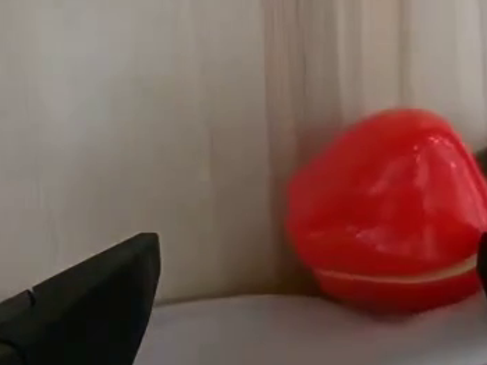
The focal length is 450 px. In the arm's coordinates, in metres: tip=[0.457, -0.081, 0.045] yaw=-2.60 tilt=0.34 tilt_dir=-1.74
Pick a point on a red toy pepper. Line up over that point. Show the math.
Red toy pepper: pixel (393, 211)
Going straight down, the gripper lands at: (303, 229)
Offset right in the picture ≈ 0.021 m
Offset up in the picture ≈ 0.007 m
Picture right, in the arm's axes = (cos(yaw), sin(yaw)) = (cos(-2.60), sin(-2.60)) = (-0.857, -0.516)
Picture up, in the arm's axes = (-sin(yaw), cos(yaw)) = (0.516, -0.857)
Move = offset right · picture right + offset up · picture up = 0.021 · (-0.857, -0.516) + 0.007 · (0.516, -0.857) = (-0.014, -0.017) m
Target = tip + move = (0.457, -0.081) + (-0.014, -0.017) = (0.443, -0.098) m
Length of the move = √((-0.014)² + (-0.017)²) = 0.022 m
Lined up already (within 0.02 m)? 0.022 ≥ 0.02, so no
